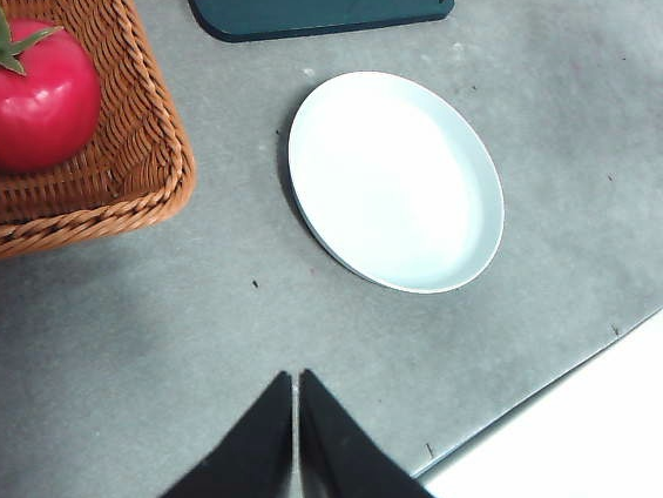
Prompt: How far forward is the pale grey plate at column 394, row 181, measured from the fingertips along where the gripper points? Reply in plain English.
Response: About 31.4 centimeters.

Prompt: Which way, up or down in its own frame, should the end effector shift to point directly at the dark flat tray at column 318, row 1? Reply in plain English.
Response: Go up.

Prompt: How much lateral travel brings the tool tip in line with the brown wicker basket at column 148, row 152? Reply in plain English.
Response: 8.6 centimeters left, approximately.

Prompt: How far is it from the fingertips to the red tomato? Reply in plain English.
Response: It's 21.7 centimeters.

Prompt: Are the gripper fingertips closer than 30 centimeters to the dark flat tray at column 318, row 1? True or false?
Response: false

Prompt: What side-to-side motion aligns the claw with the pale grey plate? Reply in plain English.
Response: About 7.7 centimeters right, I think.

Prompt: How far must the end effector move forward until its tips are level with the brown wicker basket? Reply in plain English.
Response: About 20.3 centimeters along the axis.

